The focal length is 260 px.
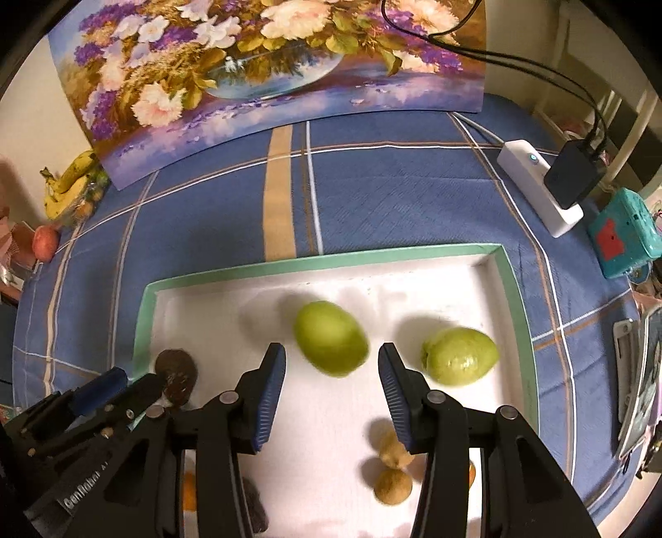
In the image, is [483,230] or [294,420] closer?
[294,420]

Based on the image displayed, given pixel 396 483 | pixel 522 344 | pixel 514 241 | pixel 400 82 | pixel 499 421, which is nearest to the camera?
pixel 499 421

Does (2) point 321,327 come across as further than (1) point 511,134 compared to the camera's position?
No

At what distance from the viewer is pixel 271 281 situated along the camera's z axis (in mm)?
186

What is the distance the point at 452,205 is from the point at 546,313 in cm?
12.8

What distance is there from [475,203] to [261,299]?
206mm

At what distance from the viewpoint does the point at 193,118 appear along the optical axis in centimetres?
24.1

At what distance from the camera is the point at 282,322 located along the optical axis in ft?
0.592

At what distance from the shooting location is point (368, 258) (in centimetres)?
16.9

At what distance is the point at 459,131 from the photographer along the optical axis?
242 mm

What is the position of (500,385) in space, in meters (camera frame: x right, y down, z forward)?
(0.123, 0.073, 0.142)

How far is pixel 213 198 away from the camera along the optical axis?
0.234 meters

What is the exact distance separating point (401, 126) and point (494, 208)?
0.146m

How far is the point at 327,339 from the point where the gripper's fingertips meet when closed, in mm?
8

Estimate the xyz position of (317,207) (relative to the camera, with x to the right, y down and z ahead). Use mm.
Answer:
(-11, -65, 209)

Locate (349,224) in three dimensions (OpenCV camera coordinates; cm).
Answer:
(1.6, -4.7, 20.0)

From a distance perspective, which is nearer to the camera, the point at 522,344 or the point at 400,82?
the point at 522,344

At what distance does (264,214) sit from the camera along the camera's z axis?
0.213 metres

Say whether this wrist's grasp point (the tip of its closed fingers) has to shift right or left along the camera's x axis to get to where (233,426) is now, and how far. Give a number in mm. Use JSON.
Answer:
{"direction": "left", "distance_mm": 31}

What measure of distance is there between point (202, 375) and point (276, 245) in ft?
0.395

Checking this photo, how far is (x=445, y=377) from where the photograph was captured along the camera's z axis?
0.423ft

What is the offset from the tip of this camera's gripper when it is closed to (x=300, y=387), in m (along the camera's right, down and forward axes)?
(-0.021, 0.034, 0.033)

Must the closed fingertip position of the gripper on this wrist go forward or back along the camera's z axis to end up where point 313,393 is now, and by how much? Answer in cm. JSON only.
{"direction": "forward", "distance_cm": 3.0}

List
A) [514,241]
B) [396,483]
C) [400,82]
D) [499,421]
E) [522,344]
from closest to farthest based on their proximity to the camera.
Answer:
[499,421] → [396,483] → [522,344] → [514,241] → [400,82]

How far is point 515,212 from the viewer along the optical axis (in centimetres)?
19.3

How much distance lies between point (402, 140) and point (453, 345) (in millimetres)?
223

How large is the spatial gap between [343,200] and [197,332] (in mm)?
165
